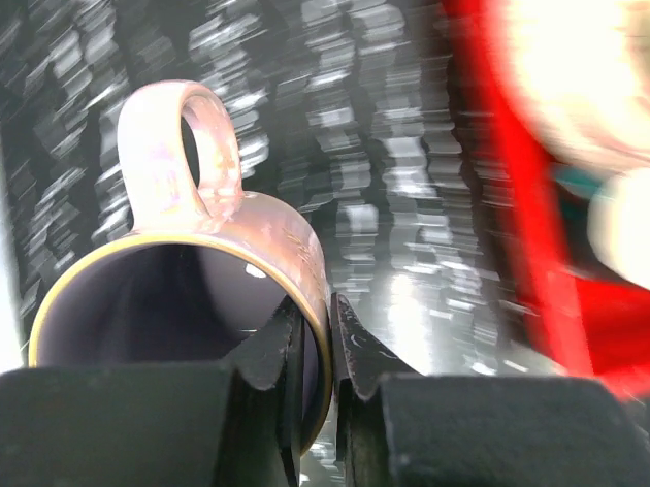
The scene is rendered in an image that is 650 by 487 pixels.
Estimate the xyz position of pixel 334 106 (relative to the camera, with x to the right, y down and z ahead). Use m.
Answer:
(0.010, -0.134, 0.396)

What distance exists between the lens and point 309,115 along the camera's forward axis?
39.6 cm

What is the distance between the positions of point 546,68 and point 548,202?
12.2cm

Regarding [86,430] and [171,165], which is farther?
[171,165]

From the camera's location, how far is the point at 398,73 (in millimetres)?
398

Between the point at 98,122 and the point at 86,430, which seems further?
the point at 98,122

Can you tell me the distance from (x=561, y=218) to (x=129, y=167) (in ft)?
1.015

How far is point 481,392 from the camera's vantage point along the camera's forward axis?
33 mm

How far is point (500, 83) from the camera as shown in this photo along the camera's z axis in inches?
12.63

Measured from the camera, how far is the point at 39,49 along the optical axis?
392 mm

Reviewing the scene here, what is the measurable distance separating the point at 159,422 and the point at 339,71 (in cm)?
41.1

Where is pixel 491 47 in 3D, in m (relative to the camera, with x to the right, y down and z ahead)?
(0.133, -0.156, 0.320)

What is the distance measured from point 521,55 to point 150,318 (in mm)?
351

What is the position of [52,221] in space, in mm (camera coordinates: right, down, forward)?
(-265, -22, 388)

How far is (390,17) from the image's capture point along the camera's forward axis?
40.0 centimetres

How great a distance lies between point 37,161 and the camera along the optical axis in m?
0.389

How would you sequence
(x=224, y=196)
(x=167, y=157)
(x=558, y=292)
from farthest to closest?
(x=558, y=292)
(x=224, y=196)
(x=167, y=157)

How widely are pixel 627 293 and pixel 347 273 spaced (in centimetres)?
27.9

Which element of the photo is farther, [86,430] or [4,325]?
[4,325]

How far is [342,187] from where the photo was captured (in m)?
0.394

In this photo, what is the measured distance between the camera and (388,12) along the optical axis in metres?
0.400

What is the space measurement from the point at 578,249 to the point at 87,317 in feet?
1.059

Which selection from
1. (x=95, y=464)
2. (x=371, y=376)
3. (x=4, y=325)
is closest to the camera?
(x=95, y=464)
